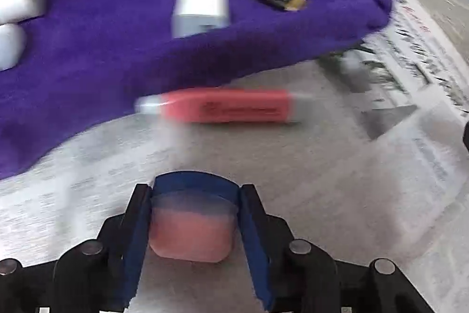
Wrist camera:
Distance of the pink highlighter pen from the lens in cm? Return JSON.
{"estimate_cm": 14.0}
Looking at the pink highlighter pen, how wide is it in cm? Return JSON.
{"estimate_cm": 1.7}
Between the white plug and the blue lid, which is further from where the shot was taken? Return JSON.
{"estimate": "white plug"}
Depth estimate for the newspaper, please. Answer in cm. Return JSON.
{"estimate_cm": 14.0}
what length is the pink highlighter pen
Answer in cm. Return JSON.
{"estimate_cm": 8.7}
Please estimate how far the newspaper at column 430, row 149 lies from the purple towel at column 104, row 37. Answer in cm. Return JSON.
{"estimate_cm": 22.3}
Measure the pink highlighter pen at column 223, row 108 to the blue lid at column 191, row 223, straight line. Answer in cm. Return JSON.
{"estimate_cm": 5.8}
